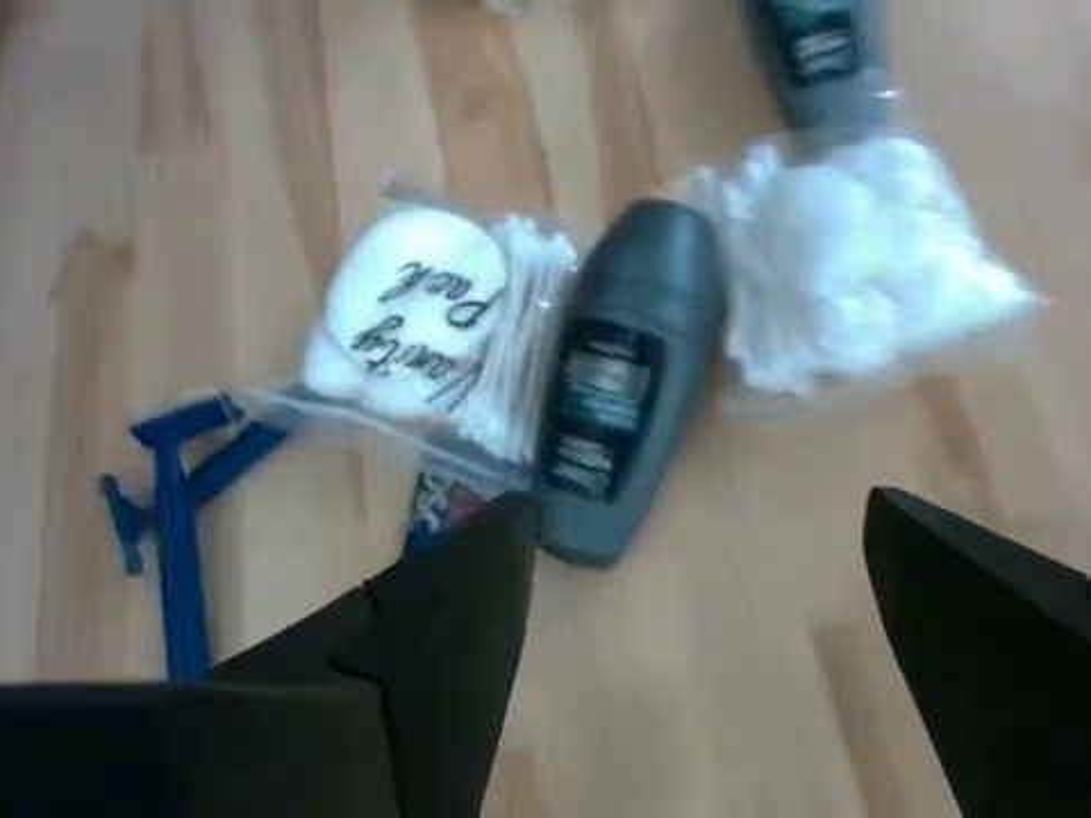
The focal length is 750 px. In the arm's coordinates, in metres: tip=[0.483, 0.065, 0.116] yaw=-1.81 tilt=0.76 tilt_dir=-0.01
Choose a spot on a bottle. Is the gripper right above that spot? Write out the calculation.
Bottle: at (646, 307)
Going straight down, the gripper lands at: (767, 617)
Gap right in the picture ~ -0.027 m
Gap up in the picture ~ 0.083 m
Picture right, in the arm's axes = (cos(yaw), sin(yaw)) = (cos(-1.81), sin(-1.81)) = (-0.237, -0.972)
Picture up, in the arm's axes = (-sin(yaw), cos(yaw)) = (0.972, -0.237)
Move = gap right * picture right + gap up * picture up = -0.027 * (-0.237, -0.972) + 0.083 * (0.972, -0.237) = (0.087, 0.007) m
Goal = tip + move = (0.483, 0.065) + (0.087, 0.007) = (0.570, 0.072) m
Distance to move = sqrt(0.087**2 + 0.007**2) = 0.087 m
Lined up (within 0.02 m)? 0.087 >= 0.02, so no
